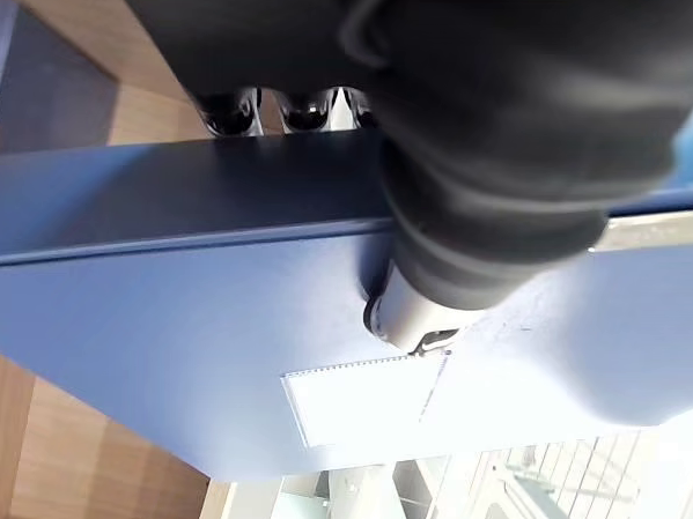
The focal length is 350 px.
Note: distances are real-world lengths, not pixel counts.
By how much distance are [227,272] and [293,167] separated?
34mm

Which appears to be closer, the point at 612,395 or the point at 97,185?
the point at 97,185

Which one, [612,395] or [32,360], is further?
[612,395]

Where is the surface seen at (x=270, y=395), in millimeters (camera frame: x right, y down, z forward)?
(-31, 56, 145)

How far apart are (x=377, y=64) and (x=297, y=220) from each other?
0.033 metres

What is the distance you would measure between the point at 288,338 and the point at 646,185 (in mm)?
94

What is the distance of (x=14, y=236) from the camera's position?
0.278 feet

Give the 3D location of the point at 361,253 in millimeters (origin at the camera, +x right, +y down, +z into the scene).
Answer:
(4, -1, 79)

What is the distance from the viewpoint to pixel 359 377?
0.143 m

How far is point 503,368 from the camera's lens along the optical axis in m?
0.139

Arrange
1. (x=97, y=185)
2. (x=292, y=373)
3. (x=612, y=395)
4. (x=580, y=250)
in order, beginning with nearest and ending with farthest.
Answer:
(x=580, y=250) < (x=97, y=185) < (x=292, y=373) < (x=612, y=395)

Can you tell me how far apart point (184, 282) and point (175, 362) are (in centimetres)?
4.6

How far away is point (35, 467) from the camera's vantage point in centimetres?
60.2

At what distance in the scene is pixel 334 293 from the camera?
92 millimetres

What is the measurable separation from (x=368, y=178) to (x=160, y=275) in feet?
0.171

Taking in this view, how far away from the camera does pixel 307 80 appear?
62mm

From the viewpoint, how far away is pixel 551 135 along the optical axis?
0.143 feet

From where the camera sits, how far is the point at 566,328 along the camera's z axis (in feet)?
0.383

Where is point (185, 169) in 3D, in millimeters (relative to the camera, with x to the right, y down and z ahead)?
(-43, -24, 98)

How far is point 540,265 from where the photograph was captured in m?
0.060

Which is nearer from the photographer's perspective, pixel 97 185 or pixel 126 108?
pixel 97 185

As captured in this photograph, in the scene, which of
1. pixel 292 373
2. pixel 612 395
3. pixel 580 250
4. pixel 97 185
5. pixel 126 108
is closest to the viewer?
pixel 580 250

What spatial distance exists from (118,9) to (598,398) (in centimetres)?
53.2
